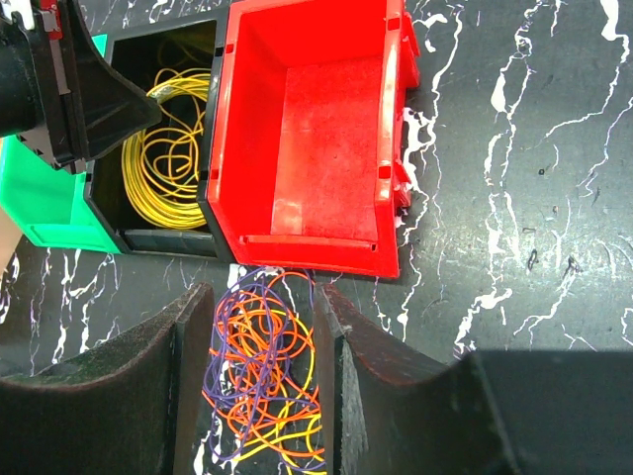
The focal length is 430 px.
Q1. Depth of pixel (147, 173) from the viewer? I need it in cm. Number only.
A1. 34.4

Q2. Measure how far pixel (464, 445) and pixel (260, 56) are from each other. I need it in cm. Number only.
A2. 32.2

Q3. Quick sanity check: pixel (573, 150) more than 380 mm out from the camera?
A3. No

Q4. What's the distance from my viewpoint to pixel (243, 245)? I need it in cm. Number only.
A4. 30.4

